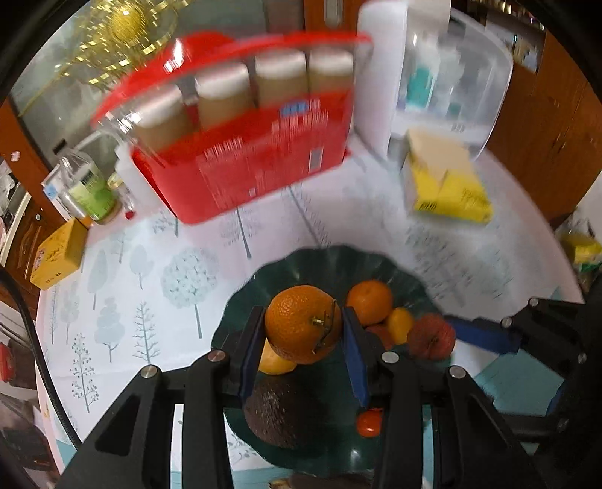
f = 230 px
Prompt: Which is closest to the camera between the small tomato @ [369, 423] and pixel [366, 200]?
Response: small tomato @ [369, 423]

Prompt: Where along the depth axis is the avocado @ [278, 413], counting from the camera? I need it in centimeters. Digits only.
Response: 14.4

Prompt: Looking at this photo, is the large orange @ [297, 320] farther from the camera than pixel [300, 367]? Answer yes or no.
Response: no

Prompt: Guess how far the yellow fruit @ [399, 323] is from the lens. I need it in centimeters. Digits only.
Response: 20.1

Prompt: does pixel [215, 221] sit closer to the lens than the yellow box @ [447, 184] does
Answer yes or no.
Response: no

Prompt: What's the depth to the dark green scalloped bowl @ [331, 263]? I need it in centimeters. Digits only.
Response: 25.3

